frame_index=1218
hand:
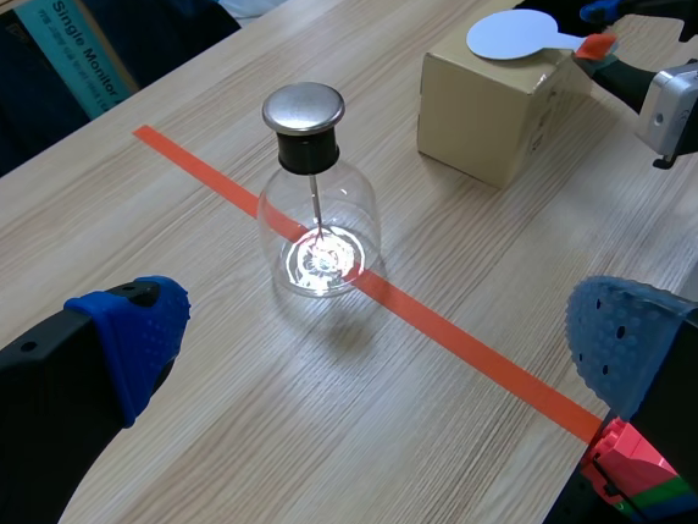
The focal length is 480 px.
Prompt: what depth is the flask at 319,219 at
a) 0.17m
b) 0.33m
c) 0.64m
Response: b)

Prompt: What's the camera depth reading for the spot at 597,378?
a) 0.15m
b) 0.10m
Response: b)

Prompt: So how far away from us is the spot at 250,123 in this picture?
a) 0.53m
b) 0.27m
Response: a)

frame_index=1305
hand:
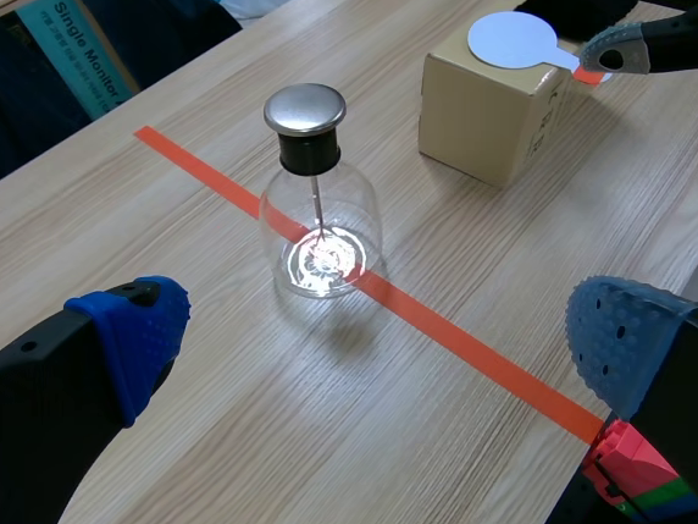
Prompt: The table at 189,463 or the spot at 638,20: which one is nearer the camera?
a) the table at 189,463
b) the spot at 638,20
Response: a)

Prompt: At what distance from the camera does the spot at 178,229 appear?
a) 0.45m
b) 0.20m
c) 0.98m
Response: a)

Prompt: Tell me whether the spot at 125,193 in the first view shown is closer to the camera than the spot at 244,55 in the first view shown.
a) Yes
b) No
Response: a)

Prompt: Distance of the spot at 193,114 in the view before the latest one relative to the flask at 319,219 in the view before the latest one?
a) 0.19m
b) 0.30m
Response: b)

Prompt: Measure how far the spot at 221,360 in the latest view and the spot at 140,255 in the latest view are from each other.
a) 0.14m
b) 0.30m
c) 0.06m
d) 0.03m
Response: a)

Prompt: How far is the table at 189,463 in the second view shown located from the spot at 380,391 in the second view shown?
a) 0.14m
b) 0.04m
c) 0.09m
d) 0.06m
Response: a)

